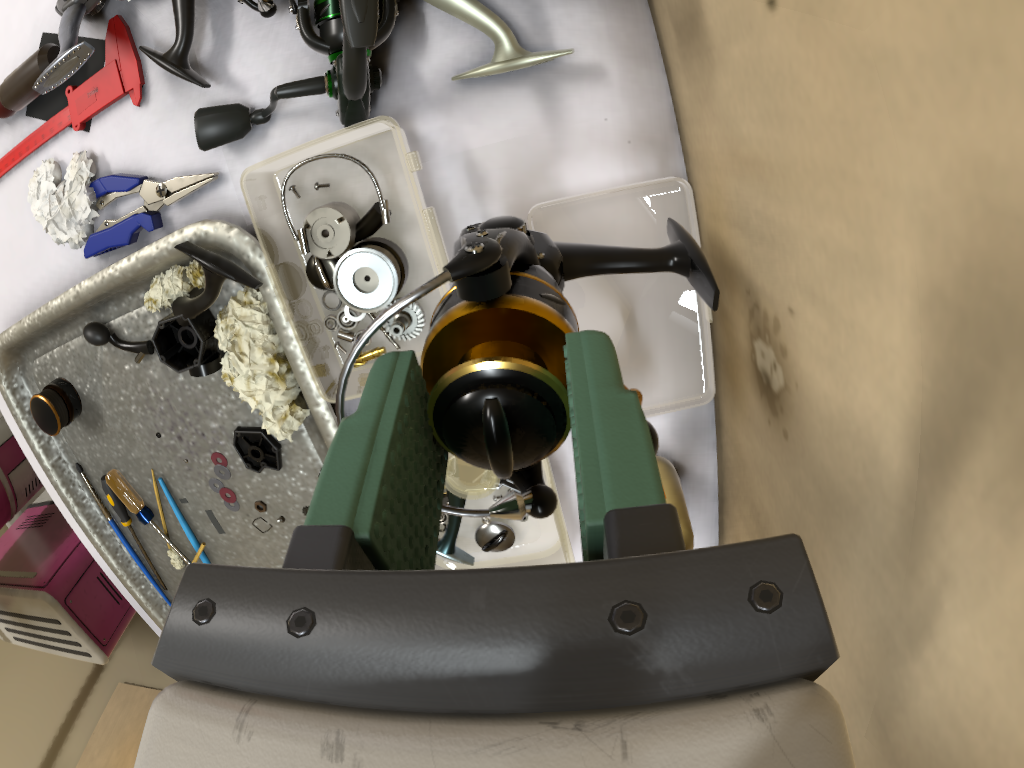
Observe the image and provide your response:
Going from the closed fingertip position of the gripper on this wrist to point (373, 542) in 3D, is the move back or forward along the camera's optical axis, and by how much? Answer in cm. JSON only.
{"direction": "back", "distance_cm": 4.8}

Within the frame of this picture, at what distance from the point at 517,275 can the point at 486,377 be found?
0.04 meters

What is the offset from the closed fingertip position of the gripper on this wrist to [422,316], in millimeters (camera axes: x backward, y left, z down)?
(-137, 44, -39)

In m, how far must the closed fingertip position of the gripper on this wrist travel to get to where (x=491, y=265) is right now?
0.03

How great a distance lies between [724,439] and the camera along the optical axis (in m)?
0.29

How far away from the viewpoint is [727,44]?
14.1 cm

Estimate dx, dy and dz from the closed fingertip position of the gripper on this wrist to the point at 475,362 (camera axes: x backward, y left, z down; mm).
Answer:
(16, 5, -9)

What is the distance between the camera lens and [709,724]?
0.149ft

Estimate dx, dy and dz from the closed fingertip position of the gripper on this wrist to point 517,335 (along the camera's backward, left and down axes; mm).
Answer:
(1, -4, -16)

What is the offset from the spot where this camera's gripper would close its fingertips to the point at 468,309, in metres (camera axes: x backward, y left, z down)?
(0.004, 0.008, -0.022)

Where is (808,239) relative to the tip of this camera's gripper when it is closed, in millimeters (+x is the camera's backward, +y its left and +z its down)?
(-3, -91, -47)

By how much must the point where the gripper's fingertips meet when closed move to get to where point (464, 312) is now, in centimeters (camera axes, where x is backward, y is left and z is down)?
(0.4, 0.9, -2.2)

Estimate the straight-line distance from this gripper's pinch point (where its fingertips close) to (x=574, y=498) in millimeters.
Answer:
213

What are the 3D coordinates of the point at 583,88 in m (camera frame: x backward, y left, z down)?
(-0.219, -0.034, -0.141)

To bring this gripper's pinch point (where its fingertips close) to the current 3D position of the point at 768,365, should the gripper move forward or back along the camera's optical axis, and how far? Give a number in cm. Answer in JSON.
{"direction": "forward", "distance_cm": 6.3}

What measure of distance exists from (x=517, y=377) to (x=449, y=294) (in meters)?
0.04

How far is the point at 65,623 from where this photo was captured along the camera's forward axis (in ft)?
1.84

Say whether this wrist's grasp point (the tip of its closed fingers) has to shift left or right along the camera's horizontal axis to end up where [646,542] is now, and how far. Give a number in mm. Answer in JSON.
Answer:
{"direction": "right", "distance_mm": 22}

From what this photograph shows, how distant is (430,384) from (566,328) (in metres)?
0.04

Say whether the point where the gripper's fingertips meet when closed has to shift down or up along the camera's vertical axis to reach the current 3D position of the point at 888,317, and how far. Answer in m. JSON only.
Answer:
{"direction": "up", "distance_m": 0.020}
